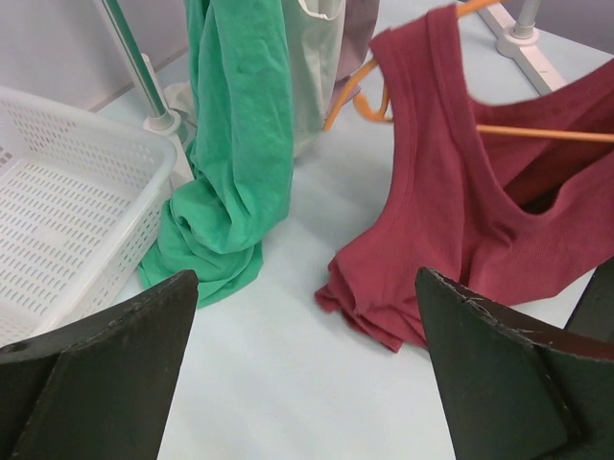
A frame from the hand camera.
Query: How far back from the lens is the spot at (308, 340) (millimeters)?
Result: About 401mm.
Query: Please report the distance between the lens and the spot at (257, 383). Answer in millimeters.
Result: About 381mm.
Query: Give me the direct distance from the spot at (257, 383) to the spot at (179, 59). Answer in millimeters.
Result: About 581mm.
Query: How far does the spot at (554, 384) lie from the point of view of this shot (millimeters)?
Result: About 65mm.
